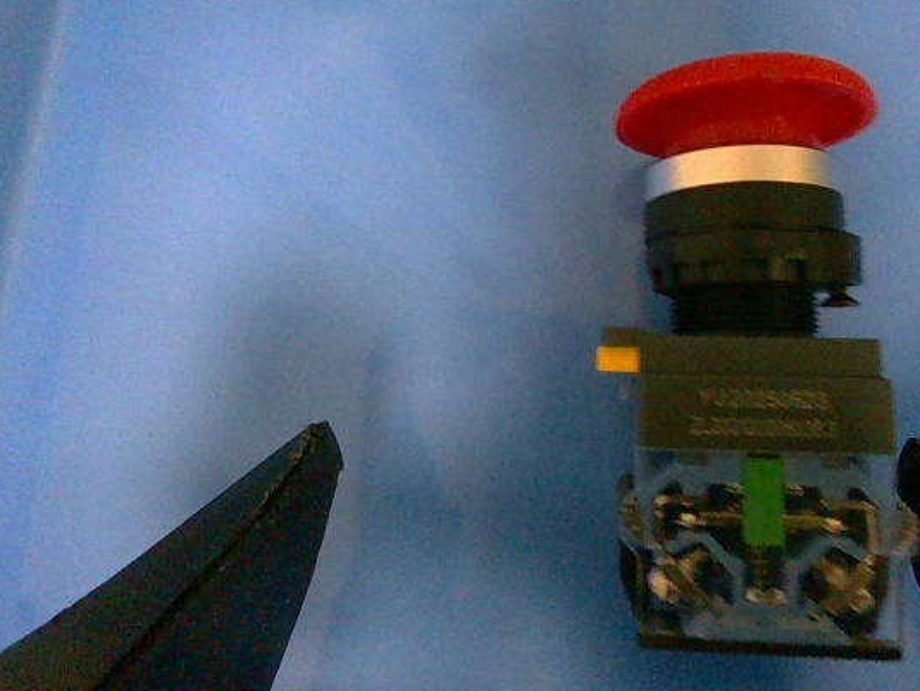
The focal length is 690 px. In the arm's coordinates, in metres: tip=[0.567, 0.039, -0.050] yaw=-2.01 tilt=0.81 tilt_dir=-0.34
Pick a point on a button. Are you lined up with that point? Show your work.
Button: pixel (758, 383)
Going straight down, the gripper lands at: (601, 440)
Error right in the image ~ 0.020 m
Error up in the image ~ 0.006 m
Image right, in the arm's axes = (cos(yaw), sin(yaw)) = (cos(-2.01), sin(-2.01)) = (-0.425, -0.905)
Image up, in the arm's axes = (-sin(yaw), cos(yaw)) = (0.905, -0.425)
Move = error right * image right + error up * image up = 0.020 * (-0.425, -0.905) + 0.006 * (0.905, -0.425) = (-0.003, -0.021) m
New position = tip + move = (0.567, 0.039) + (-0.003, -0.021) = (0.564, 0.018) m
Distance to move = sqrt((-0.003)**2 + (-0.021)**2) = 0.021 m
Lined up (within 0.02 m)? 0.021 >= 0.02, so no
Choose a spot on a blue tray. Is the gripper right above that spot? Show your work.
Blue tray: pixel (304, 209)
Going straight down, the gripper lands at: (601, 440)
Error right in the image ~ -0.058 m
Error up in the image ~ 0.043 m
Image right, in the arm's axes = (cos(yaw), sin(yaw)) = (cos(-2.01), sin(-2.01)) = (-0.425, -0.905)
Image up, in the arm's axes = (-sin(yaw), cos(yaw)) = (0.905, -0.425)
Move = error right * image right + error up * image up = -0.058 * (-0.425, -0.905) + 0.043 * (0.905, -0.425) = (0.064, 0.034) m
New position = tip + move = (0.567, 0.039) + (0.064, 0.034) = (0.631, 0.073) m
Distance to move = sqrt(0.064**2 + 0.034**2) = 0.072 m
Lined up (within 0.02 m)? 0.072 >= 0.02, so no
